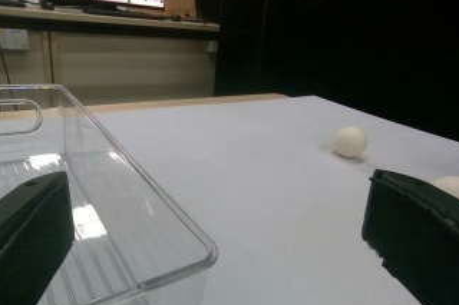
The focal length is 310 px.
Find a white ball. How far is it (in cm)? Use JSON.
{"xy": [350, 138], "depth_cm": 38.6}
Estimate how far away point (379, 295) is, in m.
0.201
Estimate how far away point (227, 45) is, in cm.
142.7
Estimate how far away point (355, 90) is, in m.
1.019
